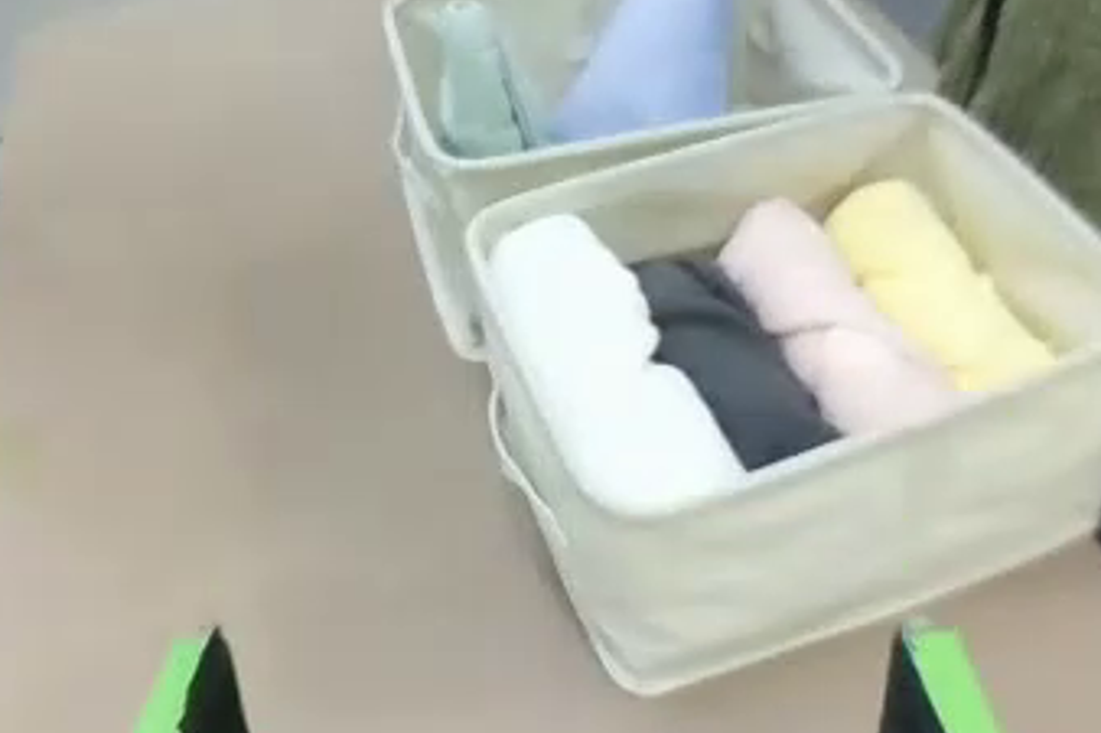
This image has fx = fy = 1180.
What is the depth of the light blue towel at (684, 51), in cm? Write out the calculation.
True size: about 8.8 cm
Edges: (613, 10), (729, 77)
Size in the image = sqrt((729 - 613)^2 + (77 - 10)^2) = 134 px
Distance = focal length * true size / size in the image = 1180 * 8.8 / 134 = 77.5 cm
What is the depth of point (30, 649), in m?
0.561
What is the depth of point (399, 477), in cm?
63.6
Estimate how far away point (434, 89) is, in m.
0.797
